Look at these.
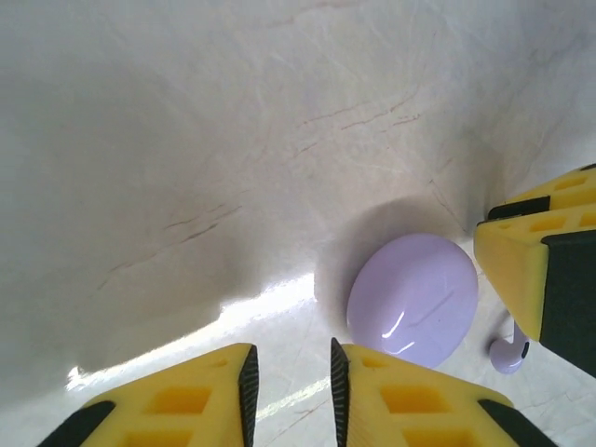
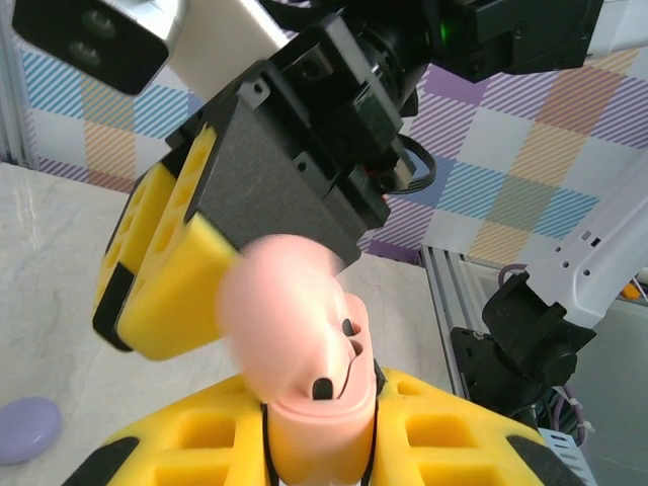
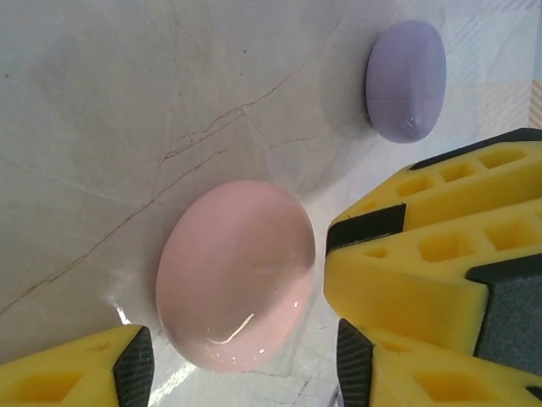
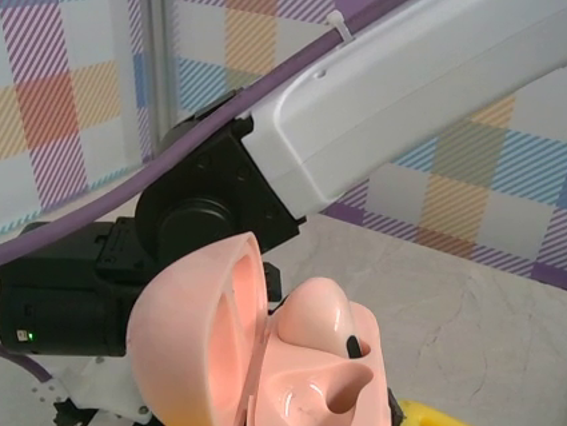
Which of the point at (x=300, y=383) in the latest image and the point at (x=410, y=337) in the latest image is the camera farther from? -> The more distant is the point at (x=410, y=337) in the latest image.
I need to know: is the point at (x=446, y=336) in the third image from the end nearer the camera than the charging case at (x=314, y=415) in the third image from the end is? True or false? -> False.
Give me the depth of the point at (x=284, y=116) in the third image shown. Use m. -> Around 0.127 metres.
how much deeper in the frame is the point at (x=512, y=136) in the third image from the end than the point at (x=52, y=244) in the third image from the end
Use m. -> I'd say 0.111 metres.
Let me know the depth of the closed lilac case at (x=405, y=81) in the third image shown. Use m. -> It's 0.153 metres away.
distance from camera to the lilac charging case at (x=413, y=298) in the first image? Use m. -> I'd estimate 0.112 metres.
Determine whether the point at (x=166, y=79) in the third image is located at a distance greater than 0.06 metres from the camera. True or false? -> True.
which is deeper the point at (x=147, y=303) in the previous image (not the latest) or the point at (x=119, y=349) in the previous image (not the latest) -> The point at (x=147, y=303) in the previous image (not the latest) is the farther one.
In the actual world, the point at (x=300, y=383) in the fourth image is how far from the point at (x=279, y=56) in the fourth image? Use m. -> I'd say 0.766 metres.
